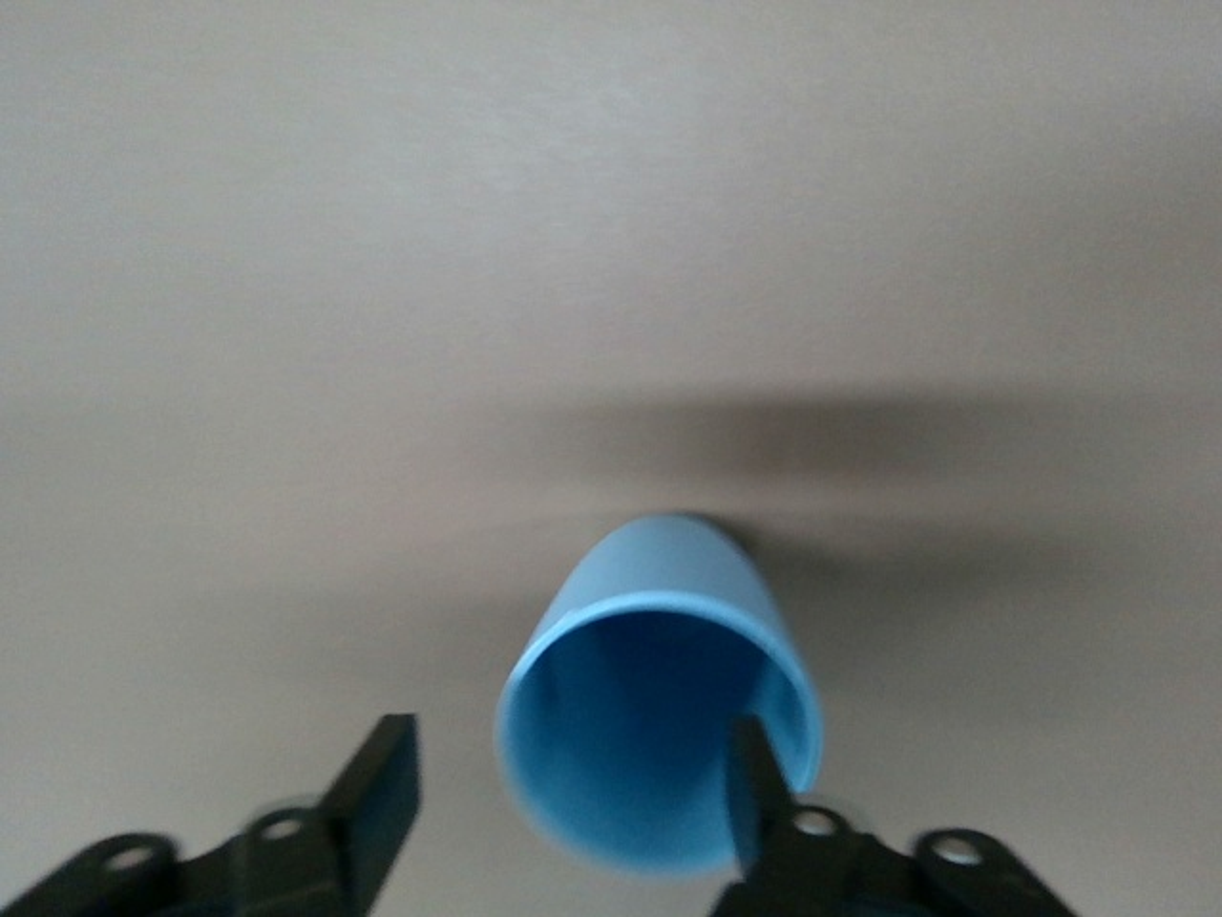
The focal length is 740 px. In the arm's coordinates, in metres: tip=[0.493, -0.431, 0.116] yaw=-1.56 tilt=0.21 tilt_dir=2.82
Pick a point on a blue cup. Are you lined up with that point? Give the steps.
Blue cup: at (659, 644)
Going straight down, the gripper lands at: (612, 536)
Gap right in the picture ≈ 0.018 m
Gap up in the picture ≈ -0.041 m
Picture right, in the arm's axes = (cos(yaw), sin(yaw)) = (cos(-1.56), sin(-1.56)) = (0.011, -1.000)
Picture up, in the arm's axes = (-sin(yaw), cos(yaw)) = (1.000, 0.011)
Move = gap right * picture right + gap up * picture up = 0.018 * (0.011, -1.000) + (-0.041) * (1.000, 0.011) = (-0.041, -0.018) m
Target = tip + move = (0.493, -0.431) + (-0.041, -0.018) = (0.452, -0.449) m
Distance to move = sqrt((-0.041)^2 + (-0.018)^2) = 0.045 m
Lined up (within 0.02 m)? 0.045 >= 0.02, so no
